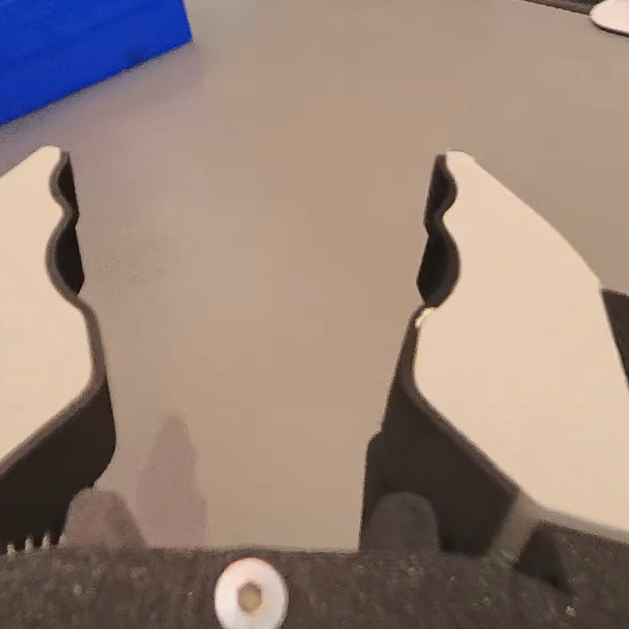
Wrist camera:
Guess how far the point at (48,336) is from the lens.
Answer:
Its depth is about 7.7 cm.
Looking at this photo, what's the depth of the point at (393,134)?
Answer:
Roughly 36.0 cm.
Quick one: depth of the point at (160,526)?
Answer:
Roughly 22.7 cm.
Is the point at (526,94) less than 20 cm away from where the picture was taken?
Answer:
no
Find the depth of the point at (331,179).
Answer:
34.4 cm from the camera.
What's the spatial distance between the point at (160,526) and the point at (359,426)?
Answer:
Close to 8.0 cm.
